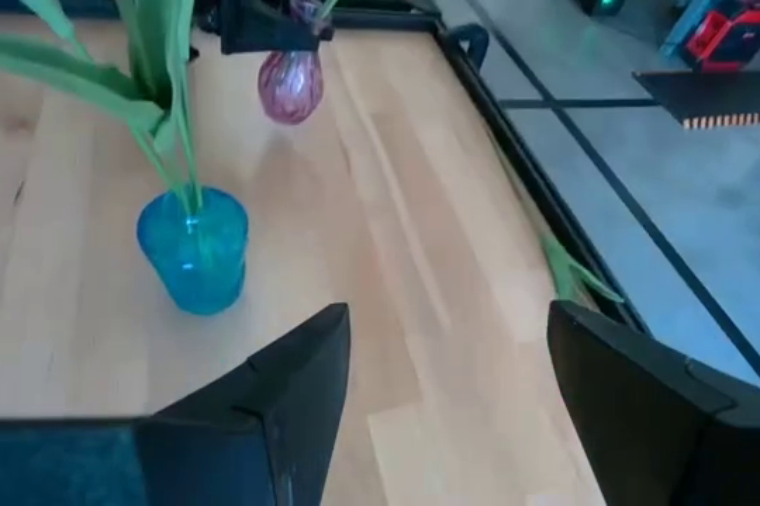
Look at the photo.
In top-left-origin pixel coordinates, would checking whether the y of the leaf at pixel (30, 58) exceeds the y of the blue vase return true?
No.
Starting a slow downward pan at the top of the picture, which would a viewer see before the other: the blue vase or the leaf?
The leaf.
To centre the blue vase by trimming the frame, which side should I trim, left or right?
Right.
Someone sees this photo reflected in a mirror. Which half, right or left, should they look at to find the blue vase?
Right.
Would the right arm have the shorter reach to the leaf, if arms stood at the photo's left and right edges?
No.
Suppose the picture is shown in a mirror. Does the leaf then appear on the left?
No.
